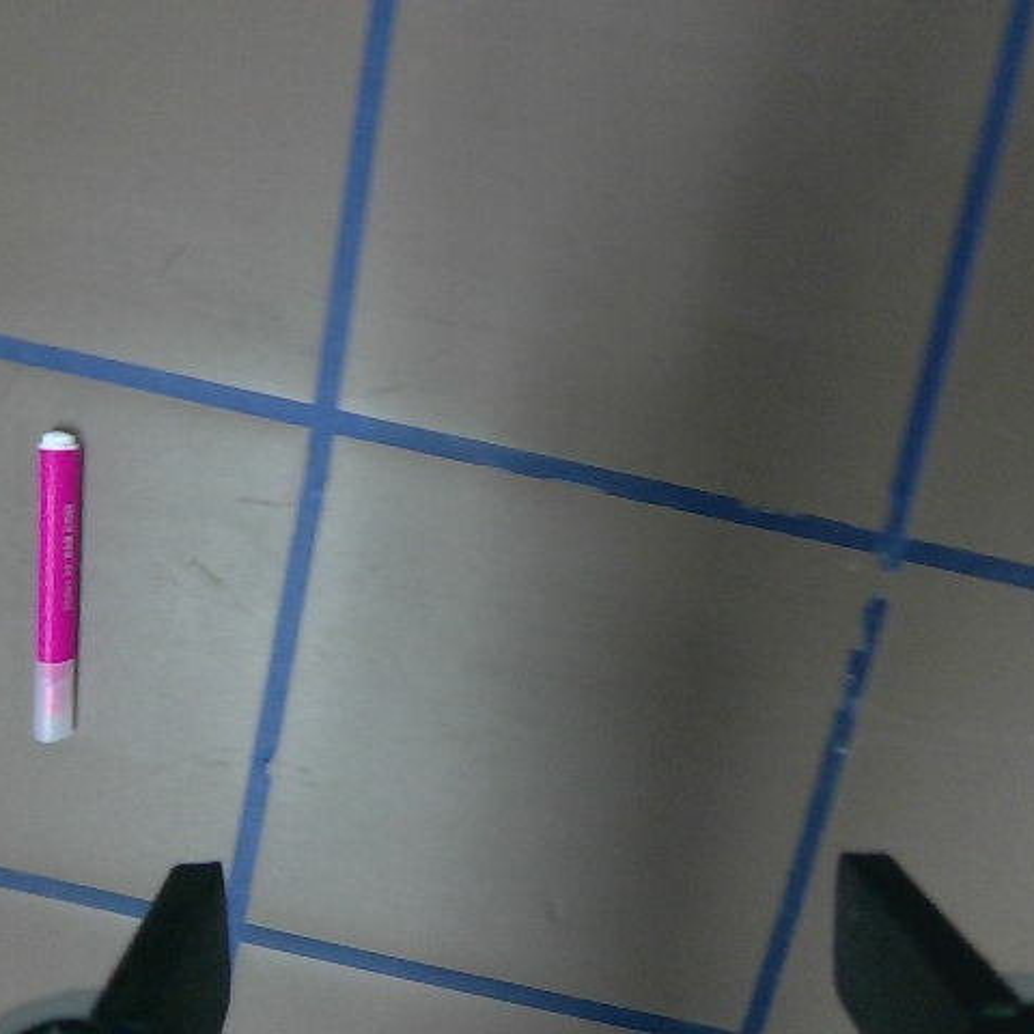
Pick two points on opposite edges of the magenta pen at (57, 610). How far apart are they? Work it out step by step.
Actual span ≈ 13.7 cm
Edges: (56, 740), (59, 432)
Span in the image = √((59 − 56)² + (740 − 432)²) = 308 px
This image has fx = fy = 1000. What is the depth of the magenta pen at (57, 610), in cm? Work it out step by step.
Depth = focal length × actual span ÷ span in the image = 1000 × 13.7 ÷ 308 = 44.5 cm
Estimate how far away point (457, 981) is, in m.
0.461
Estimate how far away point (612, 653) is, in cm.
43.0
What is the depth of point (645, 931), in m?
0.455
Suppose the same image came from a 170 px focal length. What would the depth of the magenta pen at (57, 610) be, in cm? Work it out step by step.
Depth = focal length × actual span ÷ span in the image = 170 × 13.7 ÷ 308 = 7.6 cm
